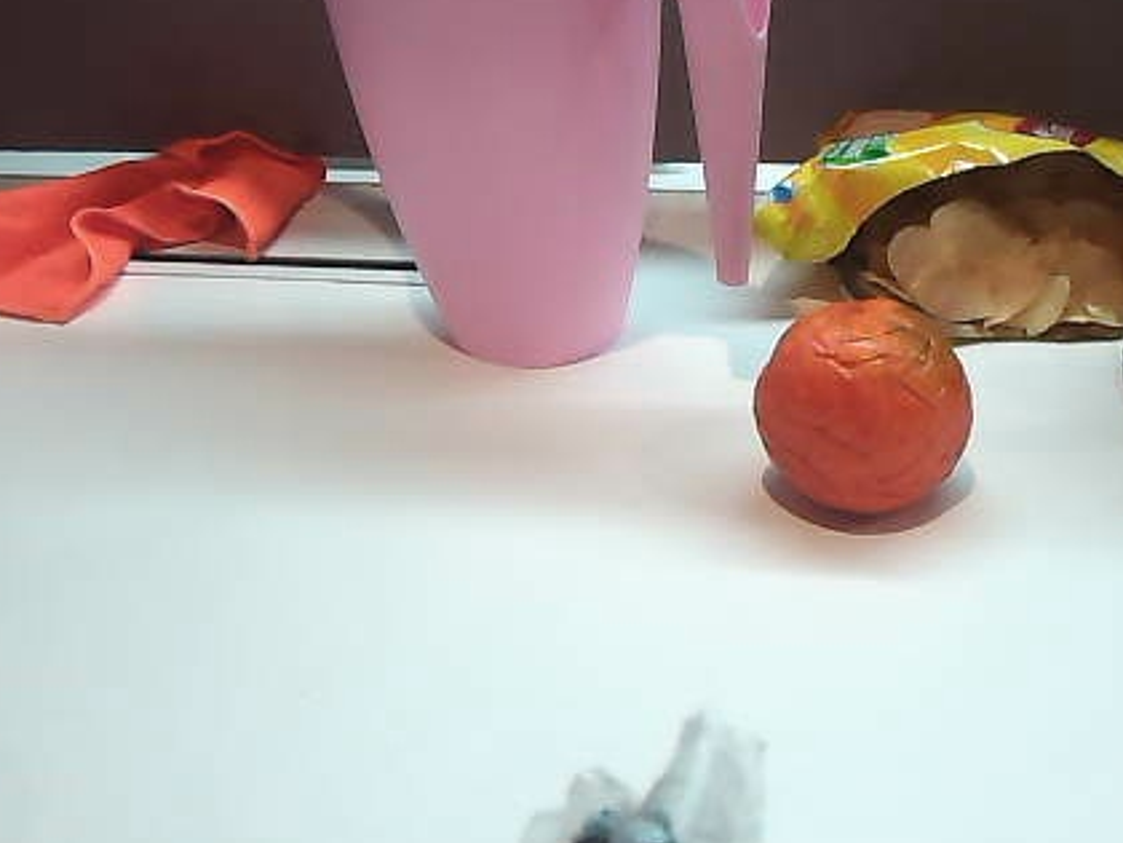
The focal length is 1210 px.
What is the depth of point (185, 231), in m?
0.685
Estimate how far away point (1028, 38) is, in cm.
64.4
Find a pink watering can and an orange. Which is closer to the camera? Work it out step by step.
Pink watering can: at (493, 4), depth ≈ 43.8 cm
Orange: at (862, 405), depth ≈ 38.8 cm
Comparison: 38.8 < 43.8
Answer: orange
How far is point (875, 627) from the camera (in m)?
0.369
